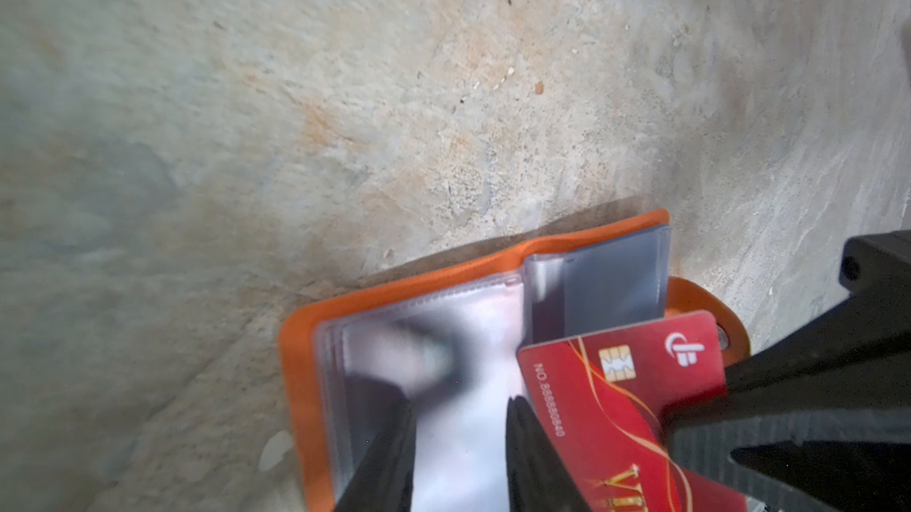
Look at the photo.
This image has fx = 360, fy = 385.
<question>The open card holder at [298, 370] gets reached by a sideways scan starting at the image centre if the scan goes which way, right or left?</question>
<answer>left</answer>
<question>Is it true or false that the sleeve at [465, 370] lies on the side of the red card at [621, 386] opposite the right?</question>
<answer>true</answer>
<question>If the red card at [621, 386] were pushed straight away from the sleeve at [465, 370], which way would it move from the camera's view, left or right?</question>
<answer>right</answer>
